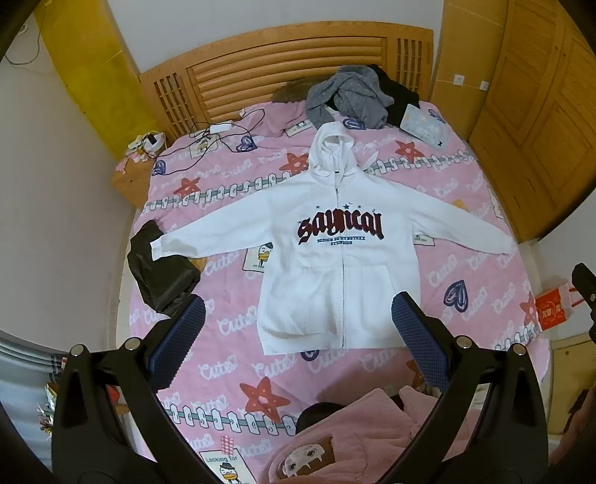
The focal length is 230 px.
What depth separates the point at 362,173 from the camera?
2.865 ft

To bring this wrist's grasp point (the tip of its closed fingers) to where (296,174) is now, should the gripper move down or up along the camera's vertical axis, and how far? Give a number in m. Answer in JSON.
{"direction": "up", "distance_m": 0.282}

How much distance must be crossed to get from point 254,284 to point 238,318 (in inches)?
4.95

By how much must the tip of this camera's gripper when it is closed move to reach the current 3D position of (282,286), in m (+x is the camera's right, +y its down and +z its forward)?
(-0.050, 0.131, 0.586)

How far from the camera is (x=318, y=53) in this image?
3.014ft

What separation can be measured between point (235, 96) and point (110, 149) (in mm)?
1094

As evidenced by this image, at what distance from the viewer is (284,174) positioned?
0.942 meters

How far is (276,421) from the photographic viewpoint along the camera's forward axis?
1.686ft

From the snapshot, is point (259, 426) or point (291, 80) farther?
point (291, 80)

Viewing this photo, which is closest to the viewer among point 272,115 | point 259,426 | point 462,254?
point 259,426

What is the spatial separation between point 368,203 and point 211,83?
1.029 meters

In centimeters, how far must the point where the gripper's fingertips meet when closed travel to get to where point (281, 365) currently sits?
59.3

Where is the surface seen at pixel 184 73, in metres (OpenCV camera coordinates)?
(-0.613, -0.871, 0.916)

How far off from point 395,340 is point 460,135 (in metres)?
1.657

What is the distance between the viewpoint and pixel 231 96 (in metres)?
1.086

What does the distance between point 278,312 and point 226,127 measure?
3.303 ft

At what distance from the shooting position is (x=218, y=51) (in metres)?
0.852

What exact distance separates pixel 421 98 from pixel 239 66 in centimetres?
107.6

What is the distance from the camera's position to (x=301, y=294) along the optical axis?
2.293ft

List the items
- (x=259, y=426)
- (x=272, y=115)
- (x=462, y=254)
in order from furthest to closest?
(x=272, y=115), (x=462, y=254), (x=259, y=426)

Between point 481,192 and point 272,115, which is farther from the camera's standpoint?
point 272,115

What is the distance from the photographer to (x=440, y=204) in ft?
2.548

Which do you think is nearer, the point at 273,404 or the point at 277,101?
the point at 273,404

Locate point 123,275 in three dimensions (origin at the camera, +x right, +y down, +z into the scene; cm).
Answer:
(-127.3, 30.3, 131.4)

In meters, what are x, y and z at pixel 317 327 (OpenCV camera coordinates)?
(0.059, 0.275, 0.645)

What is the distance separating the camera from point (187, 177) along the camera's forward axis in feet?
3.319

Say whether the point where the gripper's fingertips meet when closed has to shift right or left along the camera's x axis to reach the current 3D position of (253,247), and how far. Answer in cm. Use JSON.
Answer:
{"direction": "left", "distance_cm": 15.8}
